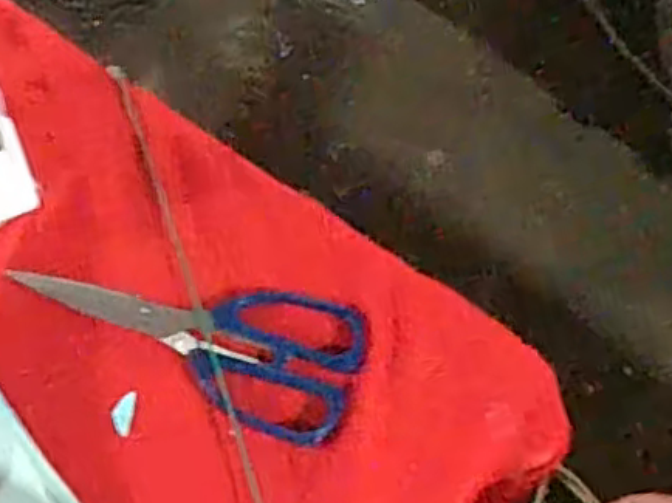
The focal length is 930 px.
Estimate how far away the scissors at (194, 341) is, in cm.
45.8
